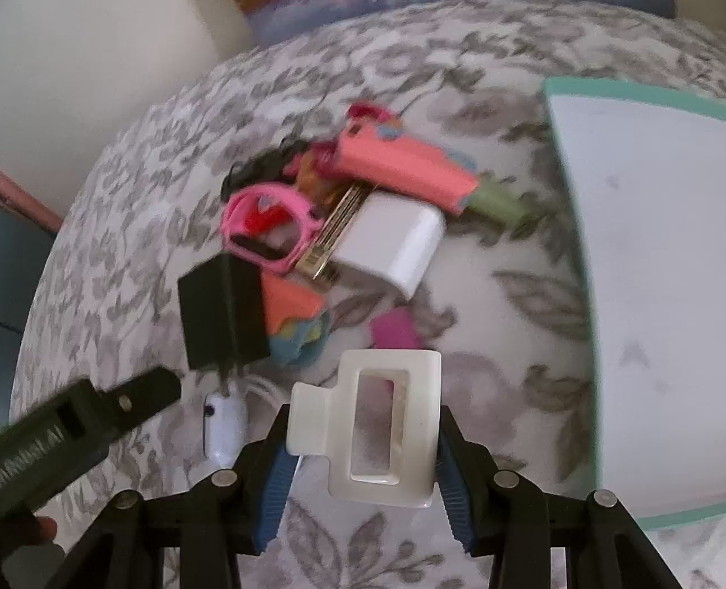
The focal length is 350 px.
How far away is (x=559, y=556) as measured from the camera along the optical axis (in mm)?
96

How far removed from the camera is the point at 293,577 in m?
0.130

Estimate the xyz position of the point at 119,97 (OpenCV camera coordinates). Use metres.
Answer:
(-0.547, -0.465, 0.544)

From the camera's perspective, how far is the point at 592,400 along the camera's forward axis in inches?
4.73

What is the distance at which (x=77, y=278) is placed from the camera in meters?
0.363

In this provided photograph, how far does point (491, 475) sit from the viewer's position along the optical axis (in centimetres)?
7.3

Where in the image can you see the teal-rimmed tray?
(692, 274)

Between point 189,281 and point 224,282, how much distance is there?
2.7 centimetres

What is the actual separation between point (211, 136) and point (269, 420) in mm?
319

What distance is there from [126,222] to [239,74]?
0.256m

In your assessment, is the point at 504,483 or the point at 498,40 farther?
the point at 498,40

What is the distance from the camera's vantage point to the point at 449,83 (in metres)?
0.226

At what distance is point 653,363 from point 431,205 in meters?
0.131

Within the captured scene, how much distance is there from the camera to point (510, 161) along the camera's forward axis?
18.1 centimetres

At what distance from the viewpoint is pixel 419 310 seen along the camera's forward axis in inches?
6.57

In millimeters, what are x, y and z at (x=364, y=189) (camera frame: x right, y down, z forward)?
(1, -58, 186)

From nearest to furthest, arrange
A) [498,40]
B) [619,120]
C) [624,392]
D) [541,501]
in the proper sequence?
[541,501], [624,392], [619,120], [498,40]

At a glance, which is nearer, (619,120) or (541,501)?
(541,501)
